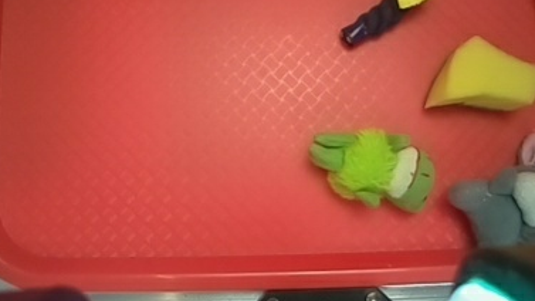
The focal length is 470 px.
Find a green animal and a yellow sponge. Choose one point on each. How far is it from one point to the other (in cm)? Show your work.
Green animal: pixel (373, 168), depth: about 27.1 cm
Yellow sponge: pixel (486, 75), depth: about 28.1 cm
Offset across the image: about 9.0 cm
Depth offset = 28.1 - 27.1 = 1.0 cm
Straight-line distance = sqrt(offset across the image^2 + depth offset^2) = sqrt(9.0^2 + 1.0^2) = 9.1 cm
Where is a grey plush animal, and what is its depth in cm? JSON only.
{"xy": [513, 199], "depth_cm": 27.3}
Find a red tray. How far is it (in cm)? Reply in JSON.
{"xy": [138, 61], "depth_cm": 30.0}
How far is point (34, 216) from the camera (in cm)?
28.8
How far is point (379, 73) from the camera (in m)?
0.30
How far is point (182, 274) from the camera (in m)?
0.27
